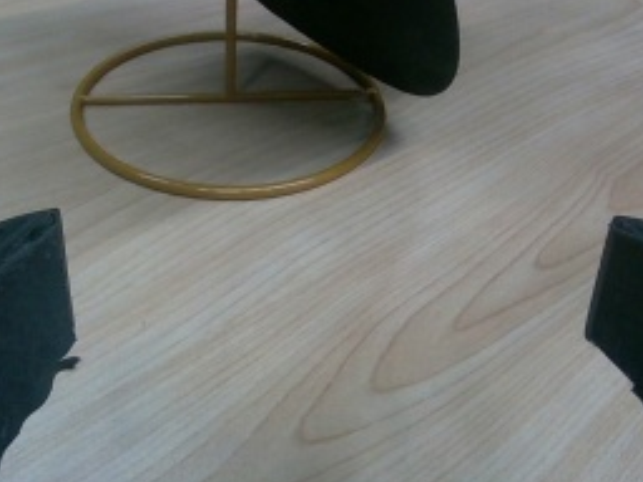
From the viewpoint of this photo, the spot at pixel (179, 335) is 17.3cm away.
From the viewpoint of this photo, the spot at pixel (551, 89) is 32.6cm away.
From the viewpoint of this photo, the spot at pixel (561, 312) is 19.9cm away.
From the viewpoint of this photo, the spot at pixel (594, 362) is 18.5cm away.
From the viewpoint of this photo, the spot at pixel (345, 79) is 30.5cm away.
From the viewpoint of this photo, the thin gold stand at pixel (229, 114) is 26.8cm away.
